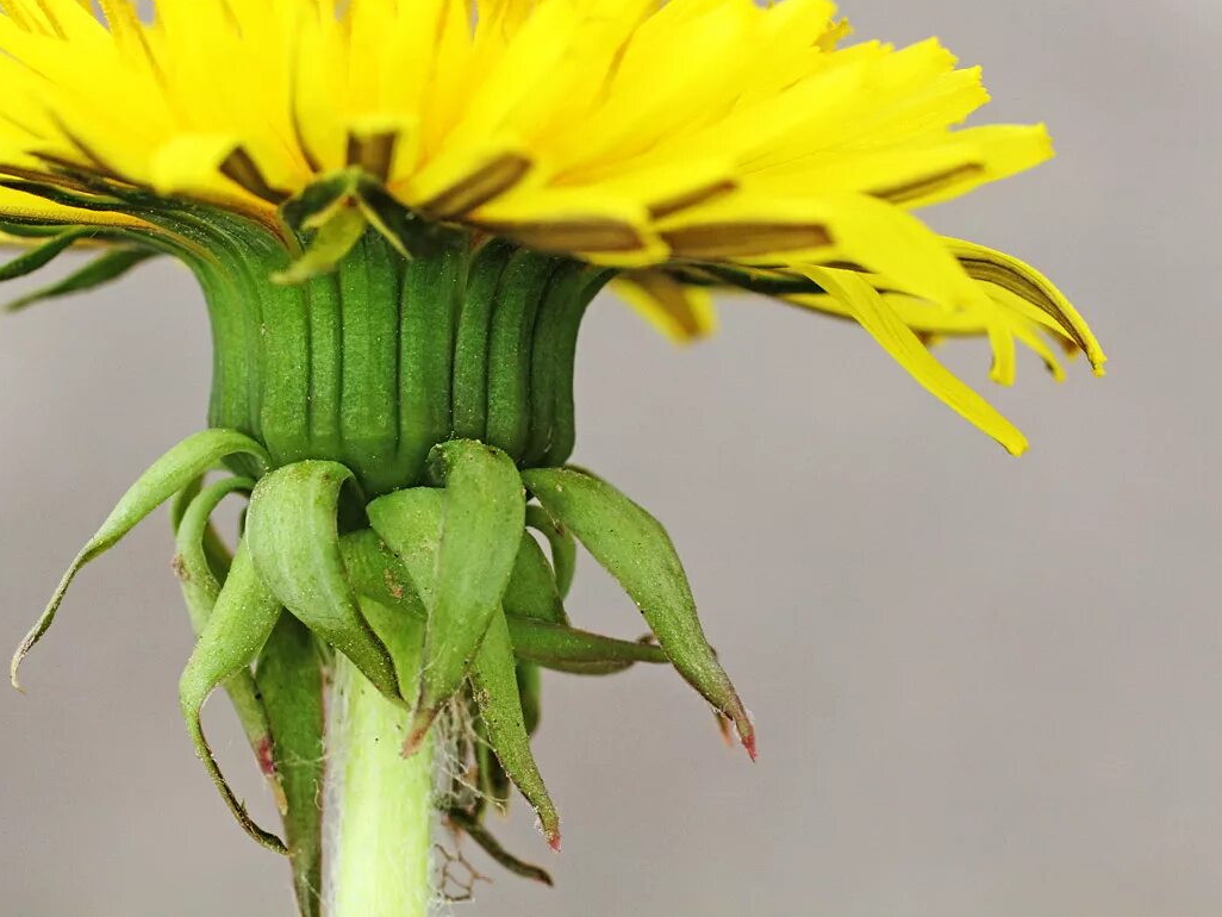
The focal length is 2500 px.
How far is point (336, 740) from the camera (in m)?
0.08
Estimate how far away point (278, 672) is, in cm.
7.8
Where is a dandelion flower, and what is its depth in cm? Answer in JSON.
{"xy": [421, 273], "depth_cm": 7.5}
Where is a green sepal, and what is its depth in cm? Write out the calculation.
Location: (493, 650)
Endpoints: (407, 491), (557, 844)
Size in the image = √((557 − 407)² + (844 − 491)²) = 384 px
Actual size ≈ 1.1 cm
Distance = focal length × actual size ÷ size in the image = 2500 × 1.1 ÷ 384 = 7.2 cm
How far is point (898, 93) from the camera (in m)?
0.07
